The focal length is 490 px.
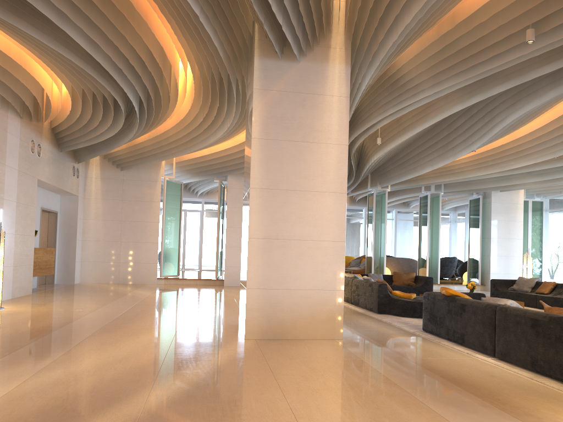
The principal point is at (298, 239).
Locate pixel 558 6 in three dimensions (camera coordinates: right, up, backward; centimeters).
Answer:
(267, 239, -500)

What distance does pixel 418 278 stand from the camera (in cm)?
1347

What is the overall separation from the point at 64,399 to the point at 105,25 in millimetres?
4506

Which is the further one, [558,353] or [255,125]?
[255,125]

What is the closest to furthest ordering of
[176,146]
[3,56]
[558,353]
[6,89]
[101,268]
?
[558,353]
[3,56]
[6,89]
[176,146]
[101,268]

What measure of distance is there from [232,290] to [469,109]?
7.75 metres

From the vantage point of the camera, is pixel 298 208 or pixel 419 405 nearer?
pixel 419 405

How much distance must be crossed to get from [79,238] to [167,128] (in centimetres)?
546

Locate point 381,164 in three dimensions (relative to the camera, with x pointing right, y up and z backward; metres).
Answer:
(2.54, 2.31, -14.96)

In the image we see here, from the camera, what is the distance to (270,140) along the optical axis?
6.12m

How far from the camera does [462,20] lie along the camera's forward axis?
19.0 feet

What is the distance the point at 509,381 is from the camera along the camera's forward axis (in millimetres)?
4316

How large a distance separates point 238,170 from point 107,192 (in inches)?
165

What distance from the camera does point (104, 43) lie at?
6190 millimetres

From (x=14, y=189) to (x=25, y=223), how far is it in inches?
36.9

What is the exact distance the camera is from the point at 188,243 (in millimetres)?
22776

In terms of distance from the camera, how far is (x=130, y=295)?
11.3 m

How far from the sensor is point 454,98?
7.89 meters

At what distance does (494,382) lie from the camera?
14.0 feet

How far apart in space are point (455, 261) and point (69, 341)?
58.2 ft

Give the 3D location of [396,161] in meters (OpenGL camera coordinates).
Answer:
(2.95, 2.33, -14.61)

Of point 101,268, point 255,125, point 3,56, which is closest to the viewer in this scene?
point 255,125
